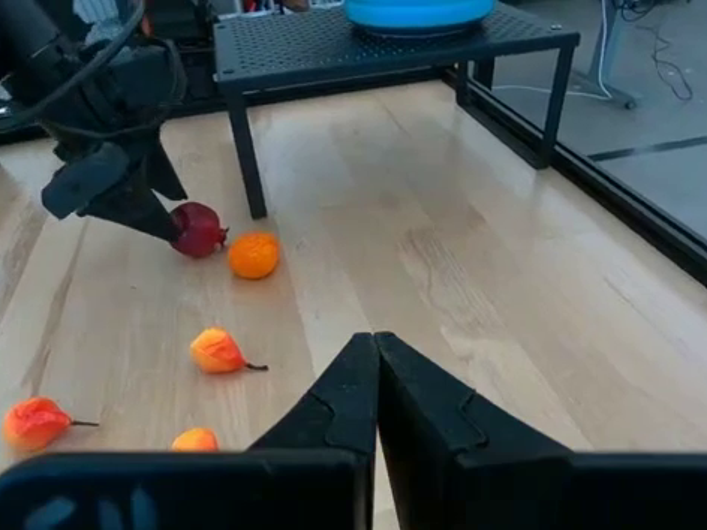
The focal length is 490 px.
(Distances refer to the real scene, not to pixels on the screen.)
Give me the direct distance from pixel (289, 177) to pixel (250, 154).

approx. 0.11 meters

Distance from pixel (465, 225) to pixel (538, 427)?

approx. 0.21 meters

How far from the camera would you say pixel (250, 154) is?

approx. 0.43 meters

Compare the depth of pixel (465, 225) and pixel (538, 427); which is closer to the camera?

pixel (538, 427)

